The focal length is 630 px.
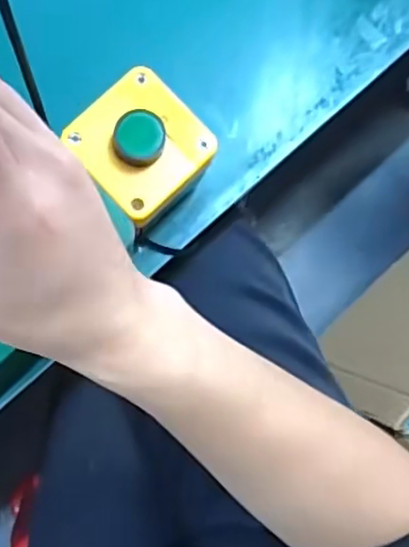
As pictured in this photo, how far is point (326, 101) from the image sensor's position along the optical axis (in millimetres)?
446

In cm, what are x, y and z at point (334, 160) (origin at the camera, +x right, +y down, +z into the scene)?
(22.6, -19.8, 119.8)

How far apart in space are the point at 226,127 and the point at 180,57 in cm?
5.8

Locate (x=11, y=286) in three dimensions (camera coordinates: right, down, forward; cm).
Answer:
(-7.6, 0.5, 23.9)

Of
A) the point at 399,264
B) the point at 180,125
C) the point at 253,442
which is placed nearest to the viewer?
the point at 253,442

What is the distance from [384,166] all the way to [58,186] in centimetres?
102.9

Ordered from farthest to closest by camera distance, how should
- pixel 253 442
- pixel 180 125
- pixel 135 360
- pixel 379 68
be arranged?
pixel 379 68 > pixel 180 125 > pixel 253 442 > pixel 135 360

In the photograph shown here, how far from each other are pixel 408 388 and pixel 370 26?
393mm

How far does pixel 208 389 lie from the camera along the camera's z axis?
0.988 ft

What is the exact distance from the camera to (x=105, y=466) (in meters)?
0.52

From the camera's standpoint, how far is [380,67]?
1.492 feet

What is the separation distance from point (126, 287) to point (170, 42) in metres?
0.23

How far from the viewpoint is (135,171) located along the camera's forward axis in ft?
1.18

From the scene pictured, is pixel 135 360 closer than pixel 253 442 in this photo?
Yes

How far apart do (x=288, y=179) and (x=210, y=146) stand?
0.81 metres

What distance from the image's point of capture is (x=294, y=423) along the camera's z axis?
33.0 cm

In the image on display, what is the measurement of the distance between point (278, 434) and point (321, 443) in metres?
0.03

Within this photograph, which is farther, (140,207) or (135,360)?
(140,207)

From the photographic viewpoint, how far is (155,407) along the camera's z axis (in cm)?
30.7

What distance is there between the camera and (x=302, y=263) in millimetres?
1115

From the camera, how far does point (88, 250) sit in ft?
0.82

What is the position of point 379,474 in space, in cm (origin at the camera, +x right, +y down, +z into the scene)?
(9.6, 11.3, 35.9)

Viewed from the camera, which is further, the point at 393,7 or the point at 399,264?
the point at 399,264
